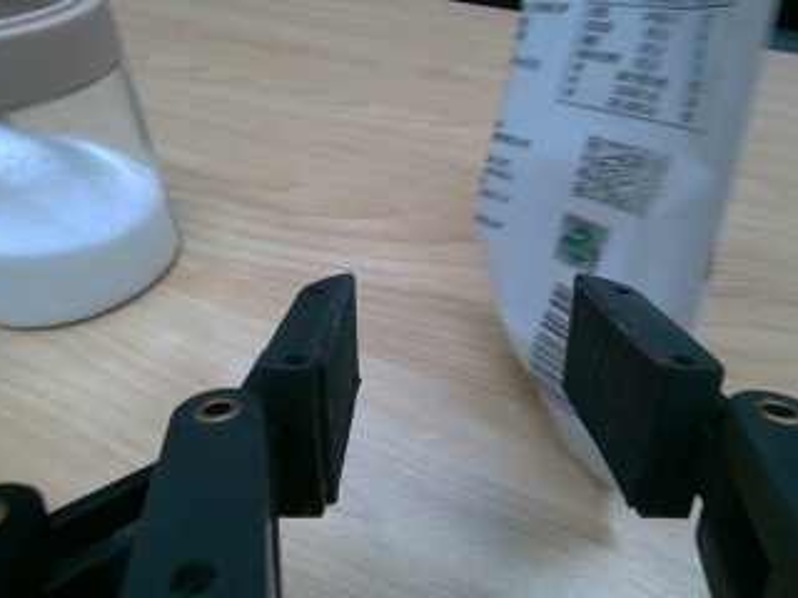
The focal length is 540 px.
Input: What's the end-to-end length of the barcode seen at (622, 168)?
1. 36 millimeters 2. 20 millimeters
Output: 2.
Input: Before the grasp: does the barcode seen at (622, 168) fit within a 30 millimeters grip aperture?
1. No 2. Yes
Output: 2.
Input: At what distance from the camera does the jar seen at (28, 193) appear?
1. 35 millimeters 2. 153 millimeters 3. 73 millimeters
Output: 2.
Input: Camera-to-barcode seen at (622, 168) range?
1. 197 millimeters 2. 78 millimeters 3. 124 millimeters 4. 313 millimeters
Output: 3.
